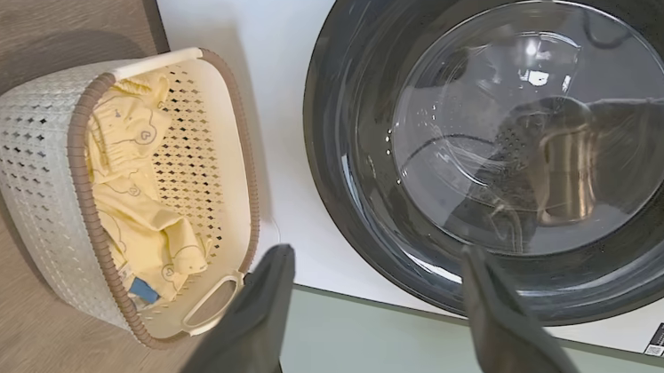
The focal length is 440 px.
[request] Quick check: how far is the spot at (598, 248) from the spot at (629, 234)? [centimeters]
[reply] 3.8
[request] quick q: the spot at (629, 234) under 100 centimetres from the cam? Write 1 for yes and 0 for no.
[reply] 1
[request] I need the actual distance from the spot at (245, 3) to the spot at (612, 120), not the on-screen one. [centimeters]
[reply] 41.7
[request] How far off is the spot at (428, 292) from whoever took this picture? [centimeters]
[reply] 57.3
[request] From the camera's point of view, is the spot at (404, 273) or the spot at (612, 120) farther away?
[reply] spot at (404, 273)
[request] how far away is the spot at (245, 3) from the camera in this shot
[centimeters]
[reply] 50.1
